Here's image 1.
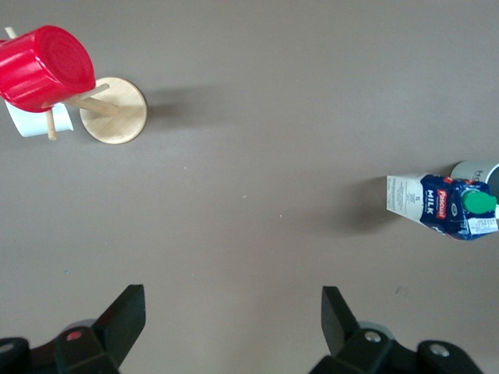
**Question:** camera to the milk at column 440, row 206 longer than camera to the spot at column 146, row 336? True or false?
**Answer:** False.

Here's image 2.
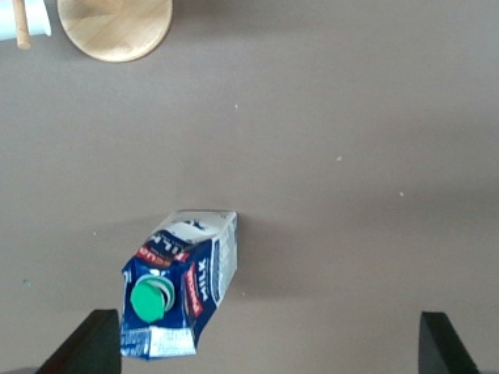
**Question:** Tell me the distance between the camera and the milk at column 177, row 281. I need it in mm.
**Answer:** 429

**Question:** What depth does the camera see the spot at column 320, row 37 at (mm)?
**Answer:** 551

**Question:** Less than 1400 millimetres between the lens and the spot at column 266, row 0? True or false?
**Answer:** True.

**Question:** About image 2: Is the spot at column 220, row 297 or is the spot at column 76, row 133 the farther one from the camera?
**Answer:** spot at column 76, row 133

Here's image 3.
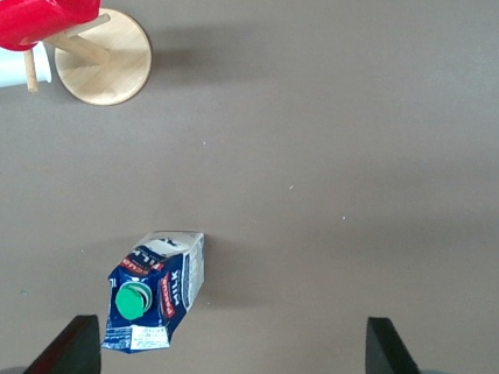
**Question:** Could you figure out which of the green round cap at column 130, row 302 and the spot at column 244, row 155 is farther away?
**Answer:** spot at column 244, row 155

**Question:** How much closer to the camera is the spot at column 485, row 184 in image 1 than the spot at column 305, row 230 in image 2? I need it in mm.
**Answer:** 173

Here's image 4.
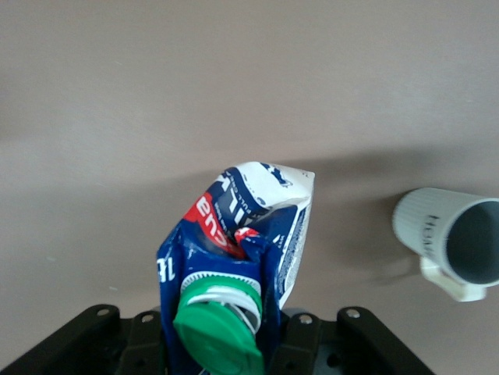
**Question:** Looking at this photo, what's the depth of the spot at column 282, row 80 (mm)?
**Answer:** 340

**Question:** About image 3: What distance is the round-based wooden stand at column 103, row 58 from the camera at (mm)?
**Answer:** 578

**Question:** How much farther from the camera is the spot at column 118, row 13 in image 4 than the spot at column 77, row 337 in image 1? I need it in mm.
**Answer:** 225

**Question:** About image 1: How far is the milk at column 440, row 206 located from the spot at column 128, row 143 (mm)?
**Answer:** 564

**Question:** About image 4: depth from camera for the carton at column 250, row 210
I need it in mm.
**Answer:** 126

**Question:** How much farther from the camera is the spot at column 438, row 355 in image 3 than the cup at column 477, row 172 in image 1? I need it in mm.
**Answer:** 99

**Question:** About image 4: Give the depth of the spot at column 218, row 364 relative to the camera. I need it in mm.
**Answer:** 97

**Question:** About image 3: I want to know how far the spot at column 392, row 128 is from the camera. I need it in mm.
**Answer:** 598

